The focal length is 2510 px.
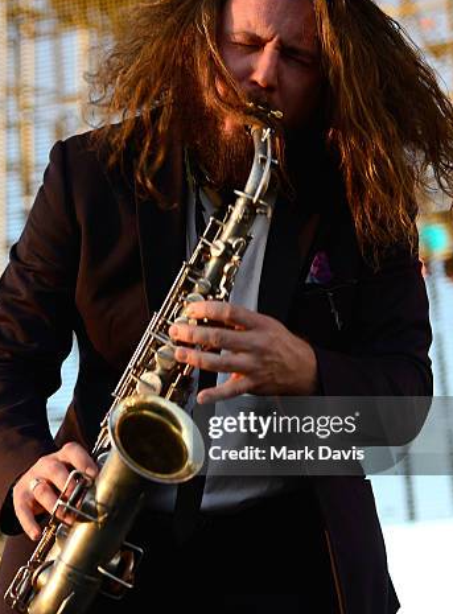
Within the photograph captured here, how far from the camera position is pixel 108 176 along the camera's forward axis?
157 inches

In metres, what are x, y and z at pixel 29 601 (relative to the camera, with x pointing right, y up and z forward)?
(-0.28, -0.41, 3.53)

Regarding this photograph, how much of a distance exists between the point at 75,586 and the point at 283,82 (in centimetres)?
105

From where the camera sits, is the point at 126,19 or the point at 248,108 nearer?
the point at 248,108

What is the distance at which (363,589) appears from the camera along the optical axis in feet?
11.7

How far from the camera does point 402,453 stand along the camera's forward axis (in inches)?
155

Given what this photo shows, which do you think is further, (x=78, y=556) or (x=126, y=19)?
(x=126, y=19)

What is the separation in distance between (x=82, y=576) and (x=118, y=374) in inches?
19.3

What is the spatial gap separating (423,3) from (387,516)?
3.67 metres

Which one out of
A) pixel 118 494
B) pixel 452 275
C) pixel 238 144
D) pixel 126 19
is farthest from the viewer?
pixel 452 275

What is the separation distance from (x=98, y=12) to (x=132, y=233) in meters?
10.9

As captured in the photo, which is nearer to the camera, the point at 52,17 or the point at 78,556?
the point at 78,556

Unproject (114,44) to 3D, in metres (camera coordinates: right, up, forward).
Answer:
(-0.23, 0.54, 5.13)

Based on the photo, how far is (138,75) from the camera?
4511mm

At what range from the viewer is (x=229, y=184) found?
4230 millimetres

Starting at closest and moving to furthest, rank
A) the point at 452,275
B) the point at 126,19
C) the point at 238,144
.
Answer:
the point at 238,144 < the point at 126,19 < the point at 452,275

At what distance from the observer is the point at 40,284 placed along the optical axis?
3.84 m

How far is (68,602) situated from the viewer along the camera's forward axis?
3.41 m

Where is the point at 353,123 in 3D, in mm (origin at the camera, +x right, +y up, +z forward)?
(212, 306, 4191)

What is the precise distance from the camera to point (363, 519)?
12.0 feet

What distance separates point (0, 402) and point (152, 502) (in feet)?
0.89

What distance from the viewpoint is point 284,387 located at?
340 cm

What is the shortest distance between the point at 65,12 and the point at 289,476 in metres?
11.4
